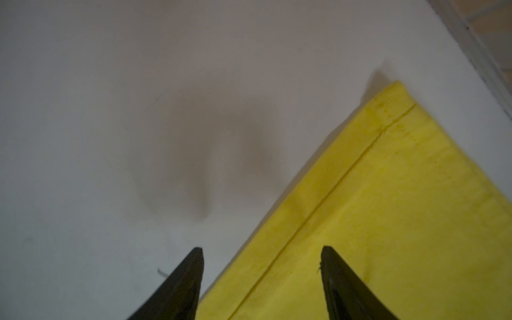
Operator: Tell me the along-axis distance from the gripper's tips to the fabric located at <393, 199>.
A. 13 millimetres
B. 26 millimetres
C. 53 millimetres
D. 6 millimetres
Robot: B.
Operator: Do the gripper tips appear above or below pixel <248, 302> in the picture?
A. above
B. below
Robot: A.
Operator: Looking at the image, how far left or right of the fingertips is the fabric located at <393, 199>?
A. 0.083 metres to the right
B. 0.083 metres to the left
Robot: A.
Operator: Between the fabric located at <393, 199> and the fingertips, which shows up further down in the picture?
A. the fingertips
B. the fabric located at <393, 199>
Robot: A.
